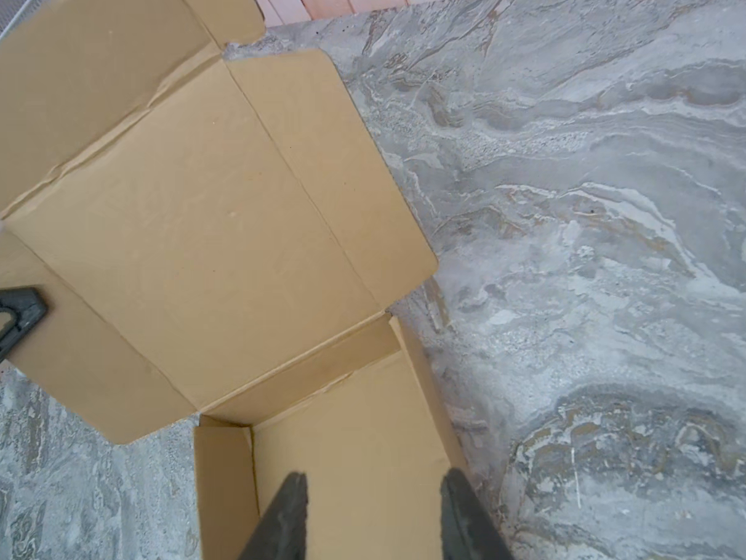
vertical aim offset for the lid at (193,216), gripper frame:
0.014 meters up
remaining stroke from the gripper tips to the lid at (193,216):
0.129 meters
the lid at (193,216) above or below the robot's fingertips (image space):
above
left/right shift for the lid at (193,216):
0.093 meters to the left
